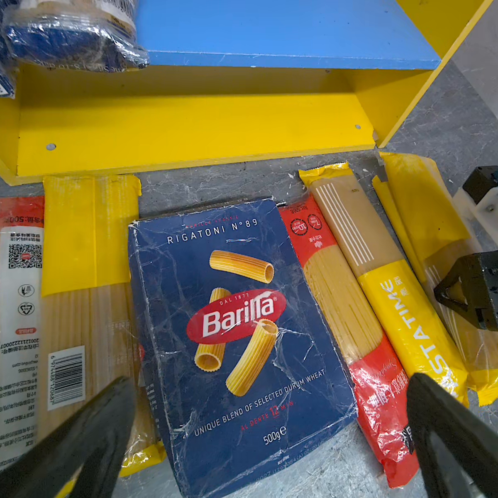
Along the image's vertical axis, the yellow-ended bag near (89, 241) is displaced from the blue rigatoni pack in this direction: up.
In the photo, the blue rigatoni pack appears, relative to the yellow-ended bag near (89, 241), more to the right.
